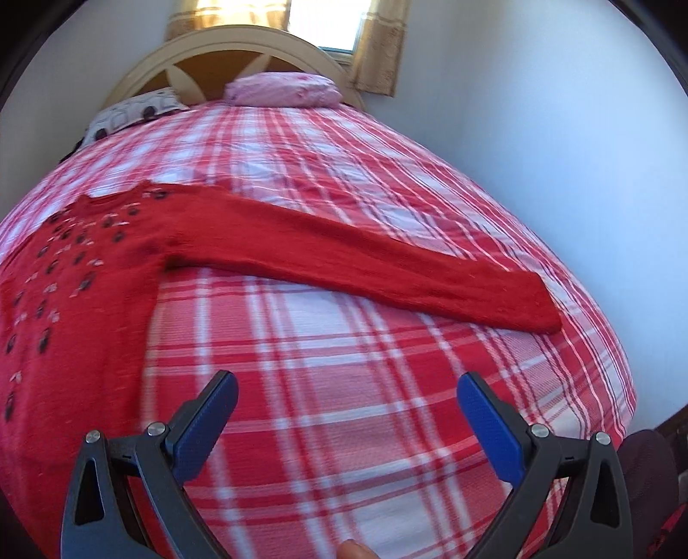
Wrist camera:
The cuff at (537, 305) lies at roughly 22.3 centimetres from the camera.
The distance between the lens and the spot at (299, 155) is 44.6 centimetres.
Of the spot at (299, 413) and the spot at (443, 89), the one sitting further away is the spot at (443, 89).
The spot at (352, 407) has a depth from the camera of 14.2 centimetres.
In this image, the depth of the spot at (305, 404) is roughly 13.9 centimetres.
